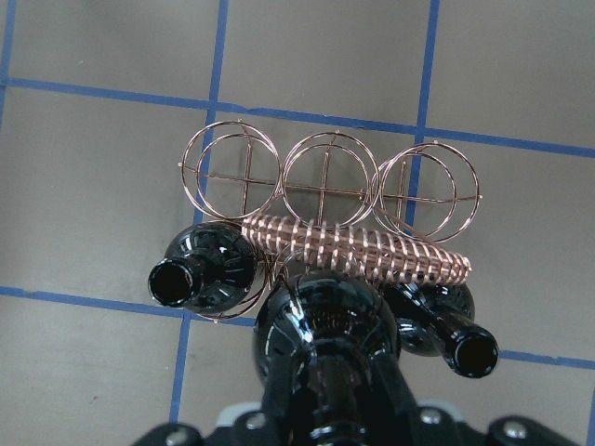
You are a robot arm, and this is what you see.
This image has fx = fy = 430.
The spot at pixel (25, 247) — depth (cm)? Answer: 49.2 cm.
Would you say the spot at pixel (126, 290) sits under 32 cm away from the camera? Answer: No.
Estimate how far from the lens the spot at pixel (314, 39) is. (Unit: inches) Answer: 19.1 in.
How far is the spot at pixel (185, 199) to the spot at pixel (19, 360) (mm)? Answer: 269 mm.
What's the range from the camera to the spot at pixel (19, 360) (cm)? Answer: 49.4 cm.
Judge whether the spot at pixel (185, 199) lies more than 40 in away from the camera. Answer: No.
